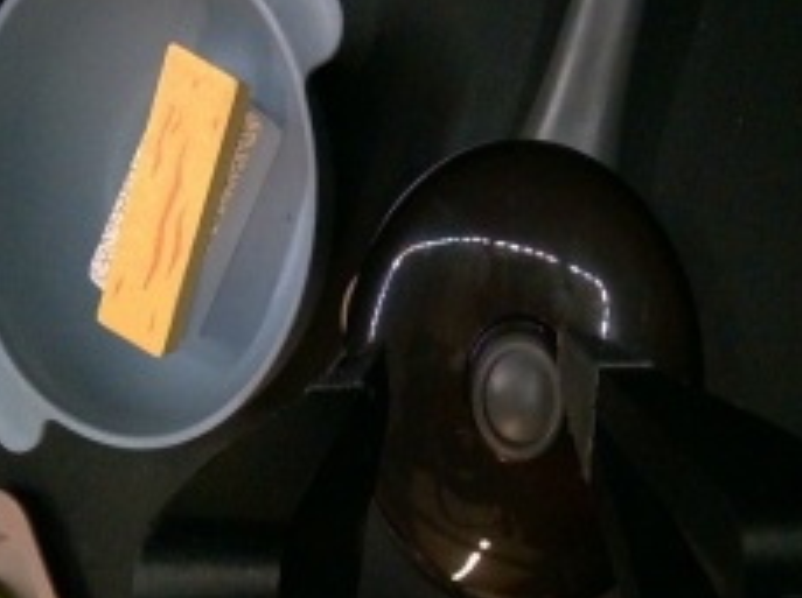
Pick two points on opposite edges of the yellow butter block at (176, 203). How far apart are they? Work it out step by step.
Physical size ≈ 2.7 cm
Opposite edges: (132, 191), (216, 214)
Size in pixels = √((216 − 132)² + (214 − 191)²) = 87 px
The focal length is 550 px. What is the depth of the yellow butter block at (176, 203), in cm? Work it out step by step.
Distance from the camera = focal length × physical size / size in pixels = 550 × 2.7 / 87 = 17.1 cm
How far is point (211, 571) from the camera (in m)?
0.074
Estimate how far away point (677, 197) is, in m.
0.196
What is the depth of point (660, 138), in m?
0.196
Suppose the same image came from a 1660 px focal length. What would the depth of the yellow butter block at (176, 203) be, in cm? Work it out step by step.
Distance from the camera = focal length × physical size / size in pixels = 1660 × 2.7 / 87 = 51.5 cm
